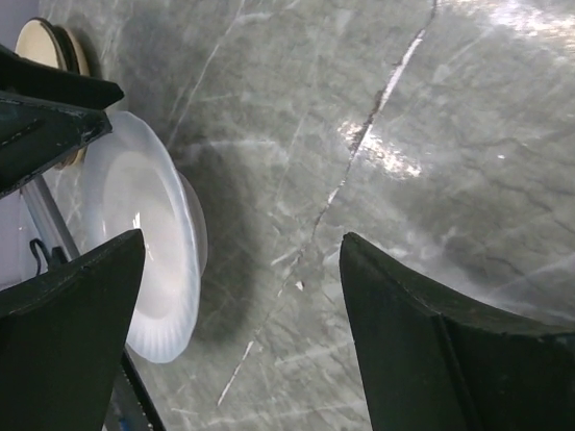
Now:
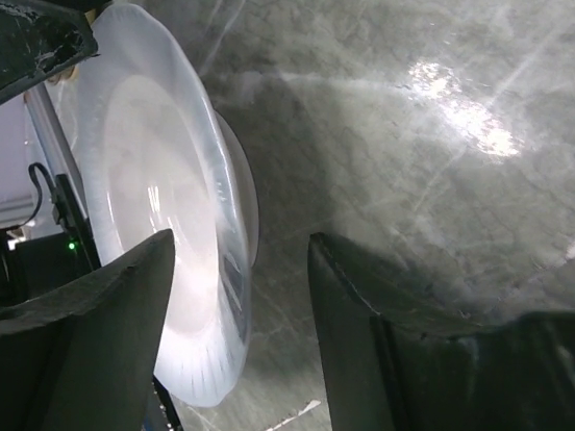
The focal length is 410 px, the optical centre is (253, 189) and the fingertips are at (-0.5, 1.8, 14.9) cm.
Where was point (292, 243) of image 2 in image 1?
[225, 239]
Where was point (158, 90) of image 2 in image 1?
[141, 158]
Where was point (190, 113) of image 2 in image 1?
[161, 165]
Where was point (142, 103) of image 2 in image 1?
[130, 169]
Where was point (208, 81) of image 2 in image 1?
[171, 152]
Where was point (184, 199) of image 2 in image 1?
[158, 229]
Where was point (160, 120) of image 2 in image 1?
[142, 178]
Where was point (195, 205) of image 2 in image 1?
[165, 231]
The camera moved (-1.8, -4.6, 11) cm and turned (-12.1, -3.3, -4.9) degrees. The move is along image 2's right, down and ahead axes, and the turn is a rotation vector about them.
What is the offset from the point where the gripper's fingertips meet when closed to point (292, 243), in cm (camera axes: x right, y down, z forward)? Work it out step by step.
Match in image 1: (225, 239)
Lens distortion: small
Without the rotation = (225, 239) rotated by (12.1, 3.3, 4.9) degrees = (248, 151)
Disparity in y = 151 - 243 = -92 px
Pixels from centre = 151 - 189 = -38 px
Depth = (focal length × move down - pixels from centre × move ahead) / disparity = (410 × (-4.6) - (-38) × 11) / (-92) = (-1886 - (-418)) / (-92) = -1468 / (-92) = 16.0 cm
Right of the camera = (x - centre x) × depth / focal length = (292 - 253) × 16.0 / 410 = 1.5 cm
Down from the camera = (y - centre y) × depth / focal length = (243 - 189) × 16.0 / 410 = 2.1 cm
Offset = (right, down, depth) - fingertips = (1.5, 2.1, 16.0) - (-0.5, 1.8, 14.9) = (2.0, 0.3, 1.1) cm
If I closed now, would that point be between the fingertips? maybe
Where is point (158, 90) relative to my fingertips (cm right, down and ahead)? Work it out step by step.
Match in image 1: (141, 158)
Lens distortion: small, but the shift is too small to rely on once the turn is undone
Estimated depth ≈ 17.6 cm
Right of the camera = (x - centre x) × depth / focal length = (158 - 253) × 17.6 / 410 = -4.1 cm
Down from the camera = (y - centre y) × depth / focal length = (90 - 189) × 17.6 / 410 = -4.2 cm
Offset = (right, down, depth) - fingertips = (-4.1, -4.2, 17.6) - (-0.5, 1.8, 14.9) = (-3.6, -6.0, 2.7) cm
If I closed now, would that point be between the fingertips? no
